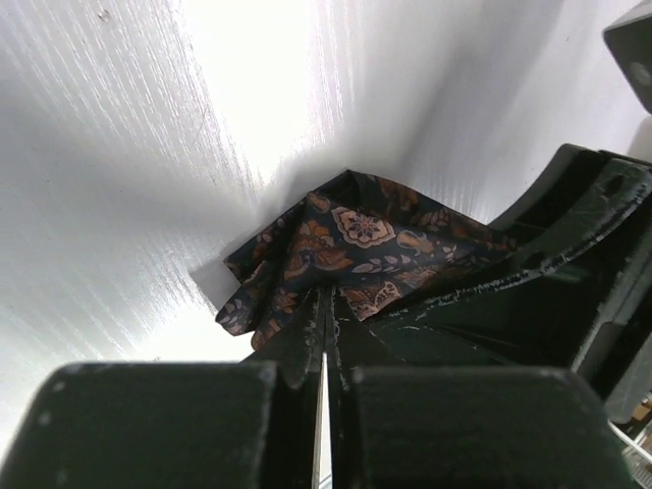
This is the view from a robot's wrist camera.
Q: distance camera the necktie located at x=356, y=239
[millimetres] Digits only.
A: 134
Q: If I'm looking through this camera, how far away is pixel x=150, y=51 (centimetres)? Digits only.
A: 9.4
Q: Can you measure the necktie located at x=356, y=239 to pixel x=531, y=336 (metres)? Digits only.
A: 0.065
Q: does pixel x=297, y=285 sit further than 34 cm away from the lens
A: No
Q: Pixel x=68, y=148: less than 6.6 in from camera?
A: Yes
